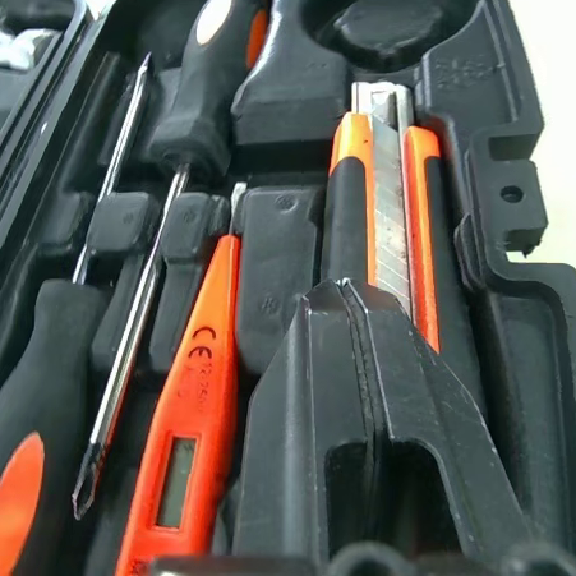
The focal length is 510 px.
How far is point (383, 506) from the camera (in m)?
0.06
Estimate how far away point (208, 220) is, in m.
0.13
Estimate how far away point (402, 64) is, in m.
0.16
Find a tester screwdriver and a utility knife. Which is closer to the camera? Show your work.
Tester screwdriver: at (189, 436), depth ≈ 10.4 cm
Utility knife: at (385, 192), depth ≈ 12.7 cm
Comparison: 10.4 < 12.7
Closer to the camera: tester screwdriver
